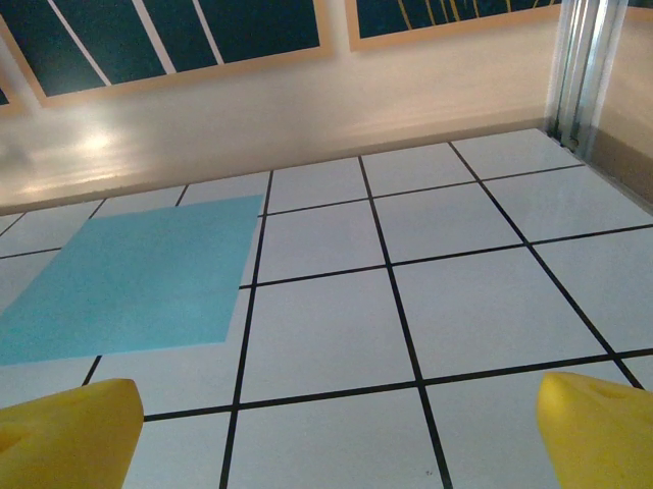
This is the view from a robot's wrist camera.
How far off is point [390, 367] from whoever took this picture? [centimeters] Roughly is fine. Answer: From where the picture was taken, point [390, 367] is about 22 centimeters away.
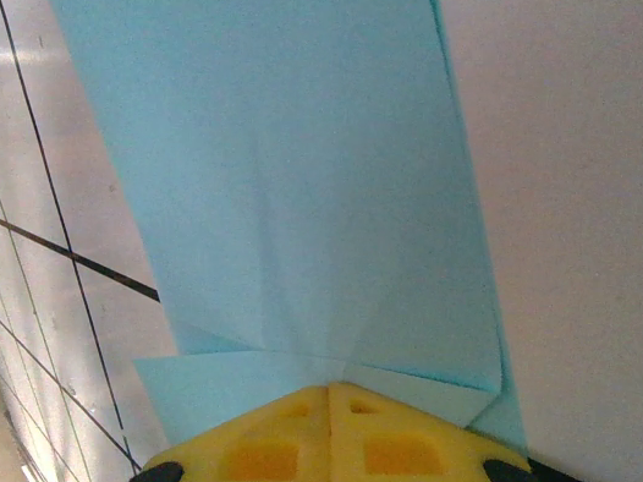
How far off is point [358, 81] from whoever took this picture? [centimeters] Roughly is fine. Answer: From where the picture was taken, point [358, 81] is about 7 centimeters away.
